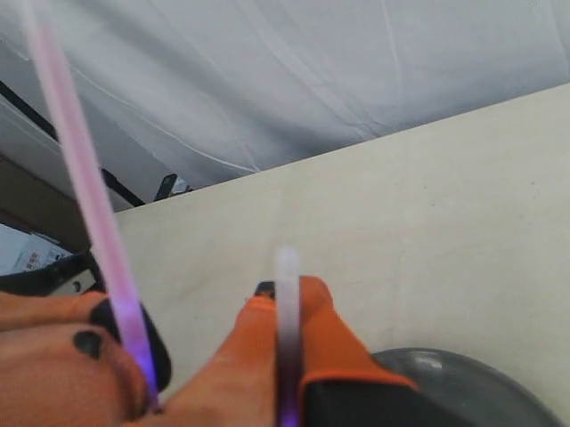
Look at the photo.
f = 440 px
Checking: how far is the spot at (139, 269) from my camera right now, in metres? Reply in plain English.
Measured from the camera, the spot at (139, 269) is 0.737 metres away.
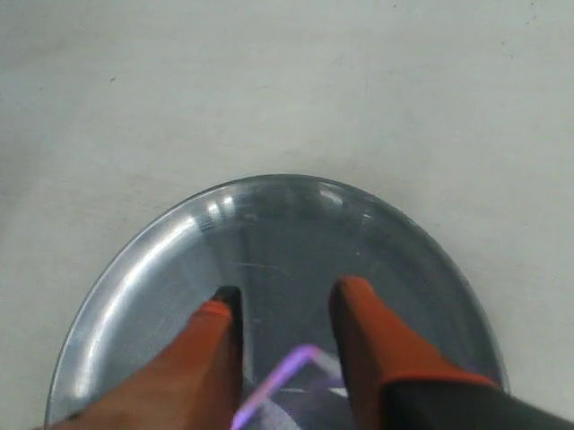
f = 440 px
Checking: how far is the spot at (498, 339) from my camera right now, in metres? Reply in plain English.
Measured from the camera, the spot at (498, 339) is 0.244 metres away.
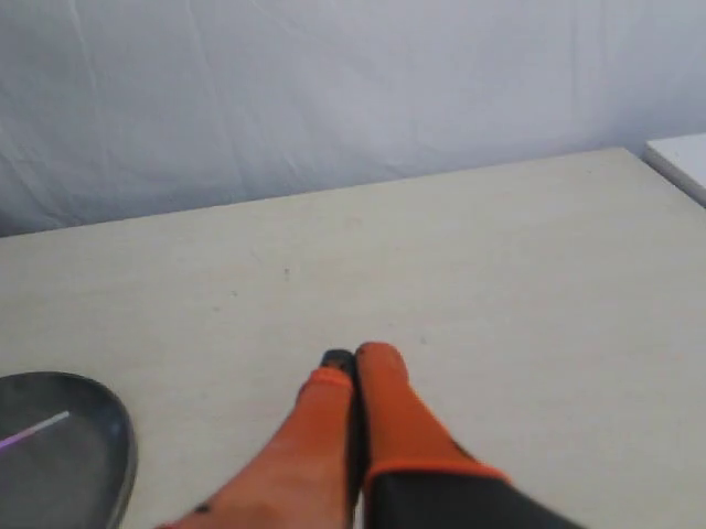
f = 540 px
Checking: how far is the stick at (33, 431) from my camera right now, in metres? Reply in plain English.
Measured from the camera, the stick at (33, 431) is 0.431 metres away.
